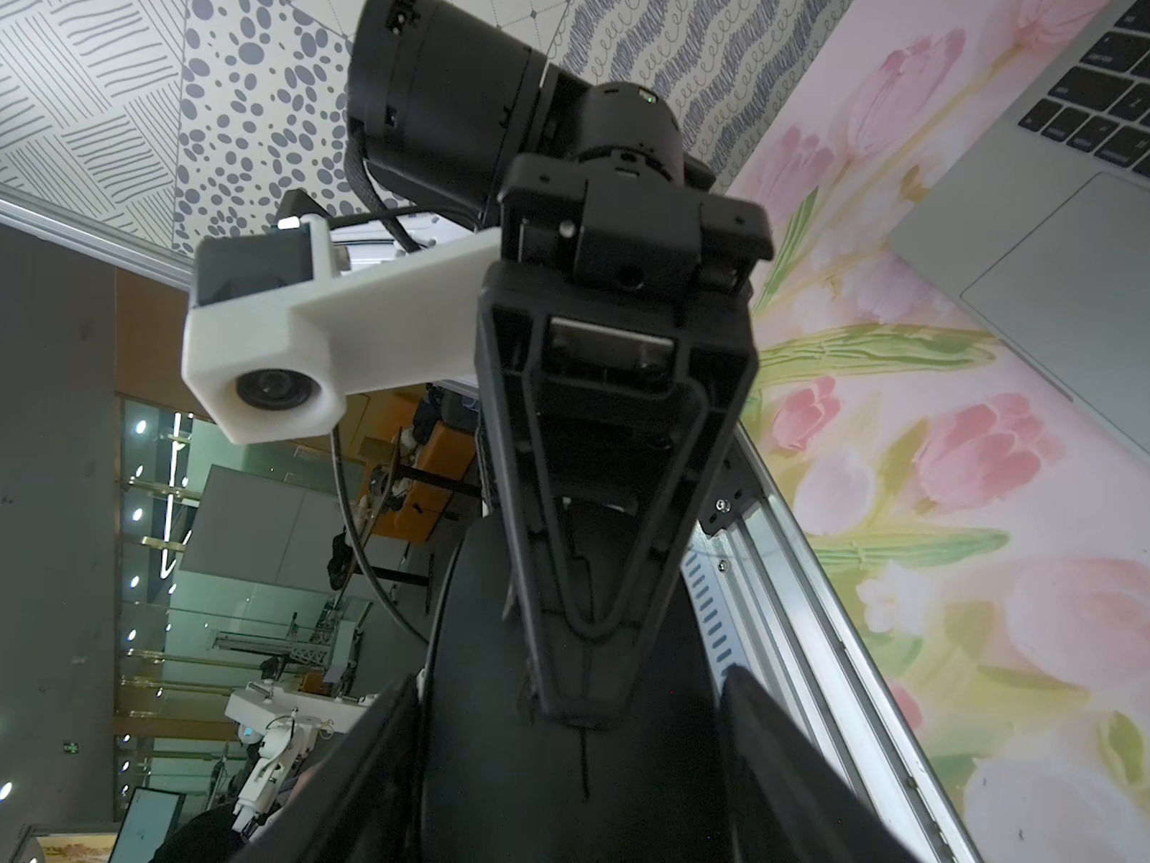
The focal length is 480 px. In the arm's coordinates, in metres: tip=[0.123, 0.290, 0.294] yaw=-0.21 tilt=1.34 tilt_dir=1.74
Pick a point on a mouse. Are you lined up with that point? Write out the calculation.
Mouse: at (555, 792)
Going straight down, the gripper lands at: (569, 697)
Gap right in the image: about 0.003 m
Gap up in the image: about -0.015 m
Image right, in the arm's axes = (cos(yaw), sin(yaw)) = (cos(-0.21), sin(-0.21)) = (0.978, -0.208)
Image up, in the arm's axes = (-sin(yaw), cos(yaw)) = (0.208, 0.978)
Move = gap right * image right + gap up * image up = 0.003 * (0.978, -0.208) + (-0.015) * (0.208, 0.978) = (0.000, -0.015) m
New position = tip + move = (0.123, 0.290) + (0.000, -0.015) = (0.123, 0.275) m
Distance to move = sqrt(0.000^2 + (-0.015)^2) = 0.015 m
Lined up (within 0.02 m)? 0.015 < 0.02, so yes
